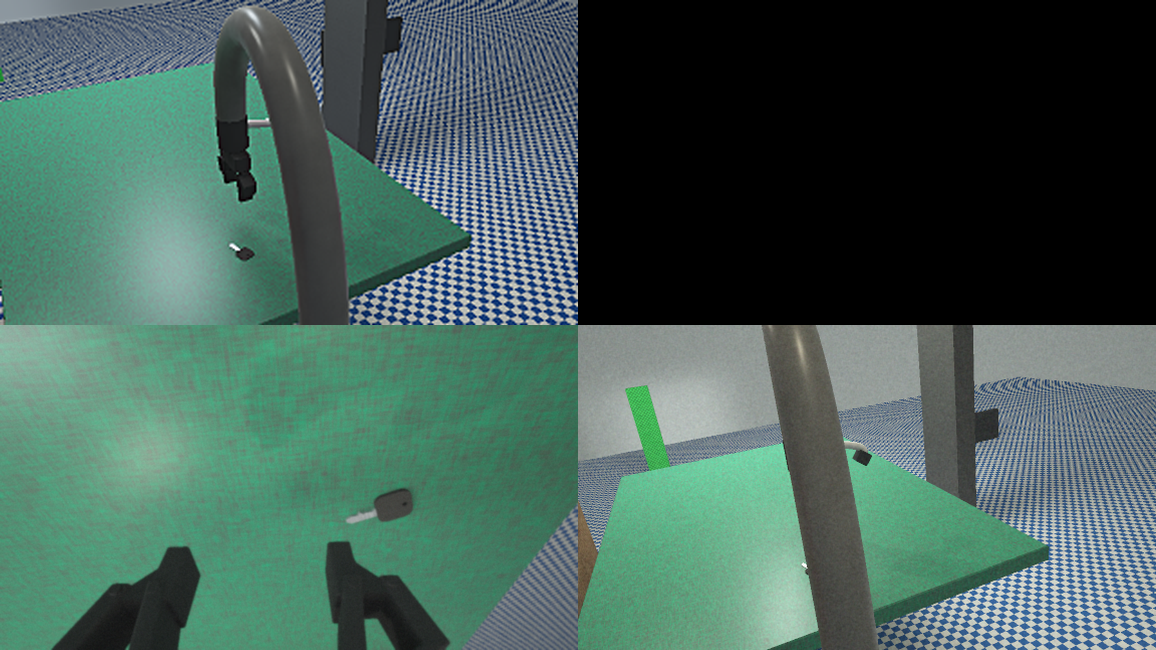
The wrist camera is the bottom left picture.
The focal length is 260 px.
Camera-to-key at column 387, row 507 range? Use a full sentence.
In this image, the depth of the key at column 387, row 507 is roughly 0.194 meters.
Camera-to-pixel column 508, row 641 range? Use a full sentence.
In this image, the depth of pixel column 508, row 641 is roughly 2.008 meters.
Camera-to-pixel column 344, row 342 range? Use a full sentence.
In this image, the depth of pixel column 344, row 342 is roughly 0.129 meters.
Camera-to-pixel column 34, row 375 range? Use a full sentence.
In this image, the depth of pixel column 34, row 375 is roughly 0.131 meters.
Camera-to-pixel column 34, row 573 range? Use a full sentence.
In this image, the depth of pixel column 34, row 573 is roughly 0.224 meters.
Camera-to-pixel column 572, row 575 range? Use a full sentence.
In this image, the depth of pixel column 572, row 575 is roughly 1.484 meters.
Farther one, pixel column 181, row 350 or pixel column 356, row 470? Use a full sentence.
Of pixel column 181, row 350 and pixel column 356, row 470, the one with the larger depth is pixel column 356, row 470.
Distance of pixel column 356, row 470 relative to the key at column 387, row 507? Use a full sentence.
The key at column 387, row 507 and pixel column 356, row 470 sit about 0.042 meters from each other.
